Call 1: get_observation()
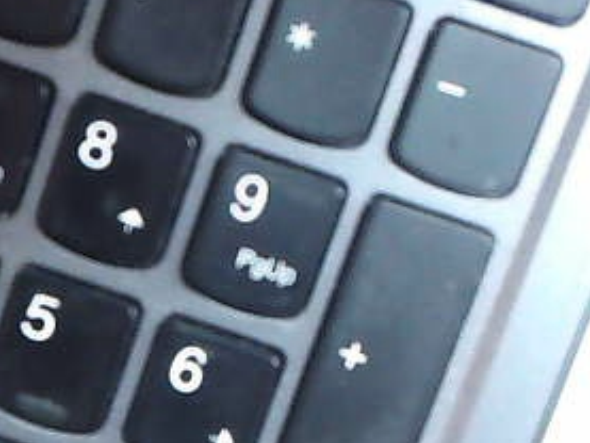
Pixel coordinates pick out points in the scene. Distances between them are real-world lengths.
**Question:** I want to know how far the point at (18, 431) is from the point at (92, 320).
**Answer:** about 1.4 cm

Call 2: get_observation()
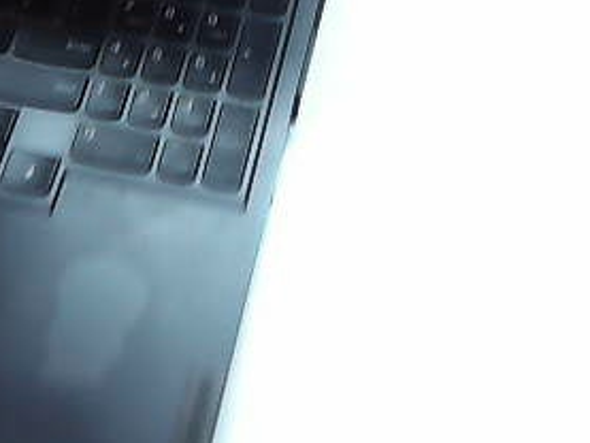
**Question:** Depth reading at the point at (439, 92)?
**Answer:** about 37.0 cm

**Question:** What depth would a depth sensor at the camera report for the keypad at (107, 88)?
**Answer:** about 33.9 cm

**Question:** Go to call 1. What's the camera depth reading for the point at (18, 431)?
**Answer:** about 9.9 cm

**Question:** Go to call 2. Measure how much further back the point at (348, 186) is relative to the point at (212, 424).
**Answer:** about 6.2 cm

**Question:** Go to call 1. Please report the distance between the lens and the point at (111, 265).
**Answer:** about 9.8 cm

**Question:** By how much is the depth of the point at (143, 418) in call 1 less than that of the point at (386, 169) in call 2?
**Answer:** 25.4 cm

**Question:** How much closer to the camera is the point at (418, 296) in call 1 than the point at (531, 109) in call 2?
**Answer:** 26.7 cm

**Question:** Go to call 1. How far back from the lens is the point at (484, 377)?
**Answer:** about 10.4 cm

